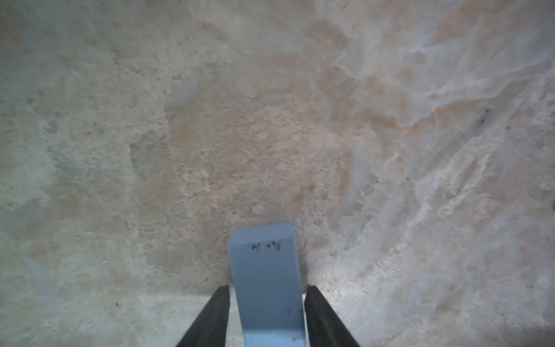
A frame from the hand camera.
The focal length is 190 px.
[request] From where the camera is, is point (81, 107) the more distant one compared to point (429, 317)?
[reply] no
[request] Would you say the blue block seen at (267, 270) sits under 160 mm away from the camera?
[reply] yes
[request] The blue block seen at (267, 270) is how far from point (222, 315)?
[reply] 24 mm
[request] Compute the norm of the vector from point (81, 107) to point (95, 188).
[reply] 33 mm
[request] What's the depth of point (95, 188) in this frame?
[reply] 89 mm
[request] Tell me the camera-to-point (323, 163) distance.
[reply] 89 mm
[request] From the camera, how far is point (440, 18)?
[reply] 79 mm
